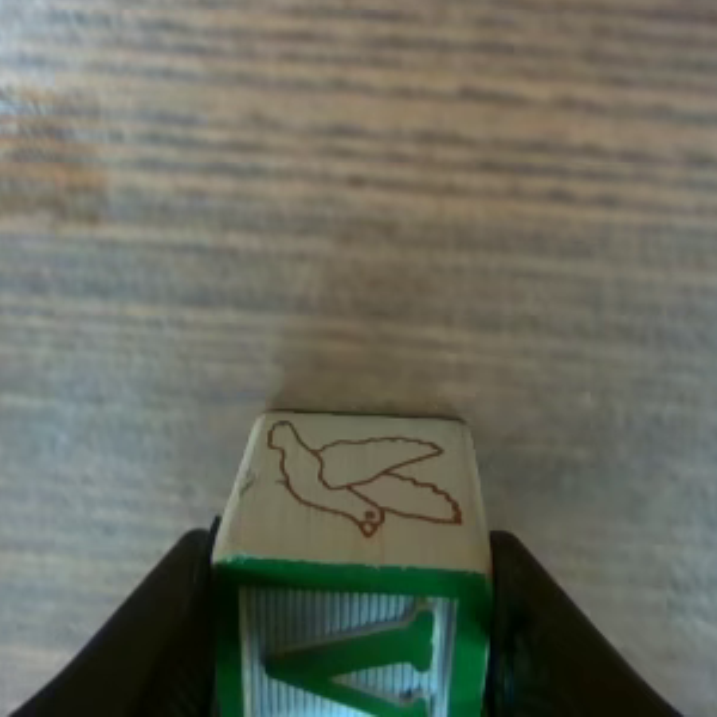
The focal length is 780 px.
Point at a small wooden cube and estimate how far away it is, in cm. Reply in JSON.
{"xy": [352, 581], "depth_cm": 8.0}
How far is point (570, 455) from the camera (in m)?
0.11
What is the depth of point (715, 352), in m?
0.10
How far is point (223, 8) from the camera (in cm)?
9.0
